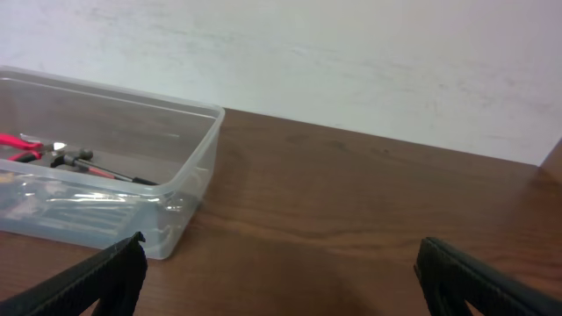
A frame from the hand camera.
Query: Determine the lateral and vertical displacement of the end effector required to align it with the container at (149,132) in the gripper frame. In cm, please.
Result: 18.6 centimeters left / 6.6 centimeters down.
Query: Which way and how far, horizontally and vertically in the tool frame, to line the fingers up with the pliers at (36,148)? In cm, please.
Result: 30.6 centimeters left / 6.7 centimeters down.
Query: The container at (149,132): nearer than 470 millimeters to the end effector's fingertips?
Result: Yep.
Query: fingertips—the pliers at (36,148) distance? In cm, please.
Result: Approximately 40.3 centimeters.
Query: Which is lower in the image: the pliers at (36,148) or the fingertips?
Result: The fingertips.
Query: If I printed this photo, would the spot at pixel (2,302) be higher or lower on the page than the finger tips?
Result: Lower.
